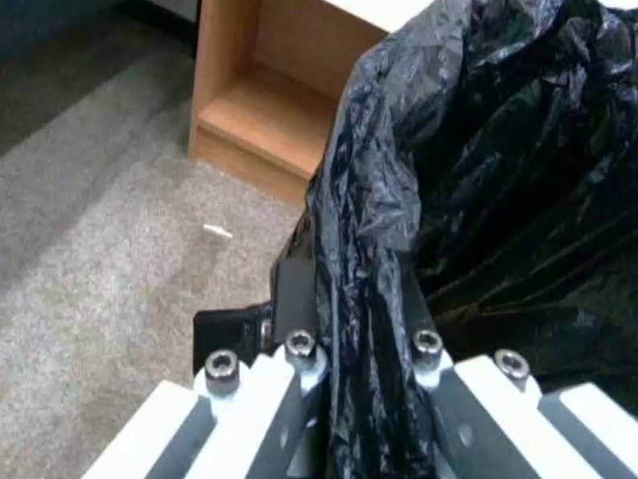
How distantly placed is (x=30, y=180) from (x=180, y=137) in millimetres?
264

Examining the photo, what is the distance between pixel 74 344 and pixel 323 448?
1.470ft

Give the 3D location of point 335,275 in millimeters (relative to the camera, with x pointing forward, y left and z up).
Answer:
(107, -4, -7)

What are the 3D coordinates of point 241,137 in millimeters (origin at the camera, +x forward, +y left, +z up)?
(699, 139, 137)

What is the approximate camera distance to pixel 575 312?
20.6 cm

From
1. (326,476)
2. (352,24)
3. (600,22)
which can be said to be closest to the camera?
(326,476)

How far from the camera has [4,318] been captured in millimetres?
427

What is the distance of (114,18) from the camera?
980 mm

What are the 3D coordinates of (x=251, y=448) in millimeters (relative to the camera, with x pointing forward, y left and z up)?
(70, 12, -28)

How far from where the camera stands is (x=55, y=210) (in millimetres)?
544

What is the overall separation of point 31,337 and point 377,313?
47.7 cm

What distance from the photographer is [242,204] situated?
0.69m

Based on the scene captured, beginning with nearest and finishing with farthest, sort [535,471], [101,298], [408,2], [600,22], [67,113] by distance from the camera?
[535,471]
[600,22]
[101,298]
[408,2]
[67,113]

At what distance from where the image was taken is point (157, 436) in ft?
0.23

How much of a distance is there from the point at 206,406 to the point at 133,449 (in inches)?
0.67

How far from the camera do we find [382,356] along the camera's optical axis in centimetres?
9.4

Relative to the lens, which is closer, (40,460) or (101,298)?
(40,460)

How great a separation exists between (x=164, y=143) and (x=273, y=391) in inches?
28.24

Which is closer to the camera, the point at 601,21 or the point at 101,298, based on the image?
the point at 601,21

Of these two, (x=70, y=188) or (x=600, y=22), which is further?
(x=70, y=188)

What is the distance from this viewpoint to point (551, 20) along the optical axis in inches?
6.37

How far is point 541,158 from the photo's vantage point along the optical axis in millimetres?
184

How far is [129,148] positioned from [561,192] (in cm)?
67.5
